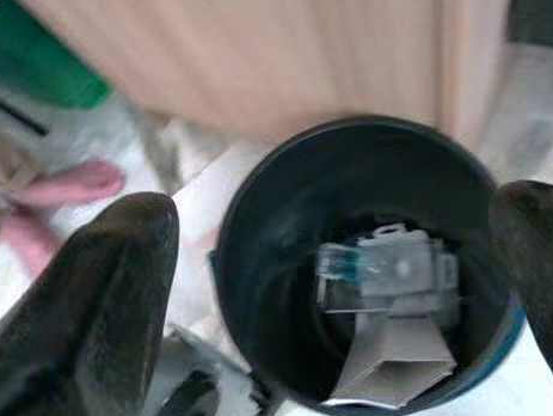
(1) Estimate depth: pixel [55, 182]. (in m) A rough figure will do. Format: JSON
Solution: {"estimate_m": 0.92}
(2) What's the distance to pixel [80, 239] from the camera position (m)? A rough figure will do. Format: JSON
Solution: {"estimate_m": 0.07}
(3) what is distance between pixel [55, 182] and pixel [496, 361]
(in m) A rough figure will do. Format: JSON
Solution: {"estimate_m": 0.81}
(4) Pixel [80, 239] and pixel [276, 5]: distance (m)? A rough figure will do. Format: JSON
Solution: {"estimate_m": 0.37}
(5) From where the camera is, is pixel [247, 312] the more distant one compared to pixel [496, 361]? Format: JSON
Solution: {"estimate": true}
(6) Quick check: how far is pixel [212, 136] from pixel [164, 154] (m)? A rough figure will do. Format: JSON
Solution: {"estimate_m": 0.11}
